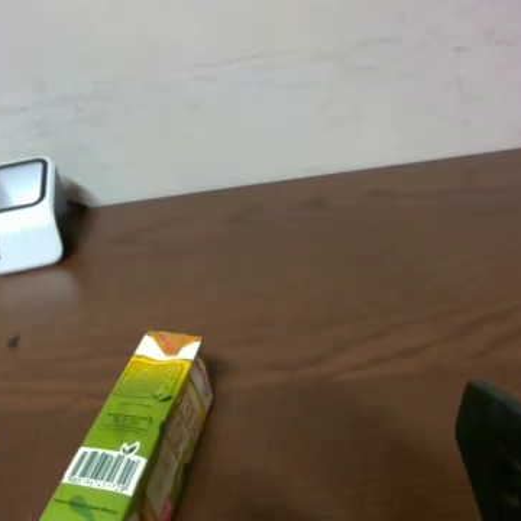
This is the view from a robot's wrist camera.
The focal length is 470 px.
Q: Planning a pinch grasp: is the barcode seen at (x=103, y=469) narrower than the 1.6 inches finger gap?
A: yes
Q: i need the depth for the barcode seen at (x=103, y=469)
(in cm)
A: 21.8
